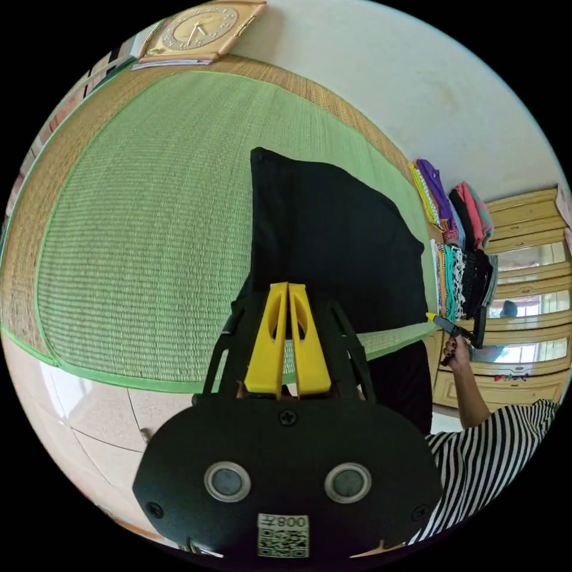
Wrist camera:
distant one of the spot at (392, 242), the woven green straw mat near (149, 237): the spot at (392, 242)
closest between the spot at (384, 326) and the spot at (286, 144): the spot at (286, 144)
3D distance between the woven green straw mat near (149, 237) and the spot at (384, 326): 46.6 centimetres
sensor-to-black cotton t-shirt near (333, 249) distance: 28.4 centimetres
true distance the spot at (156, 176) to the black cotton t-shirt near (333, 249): 30.9 centimetres
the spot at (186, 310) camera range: 17.7 centimetres
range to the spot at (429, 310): 54.7 centimetres
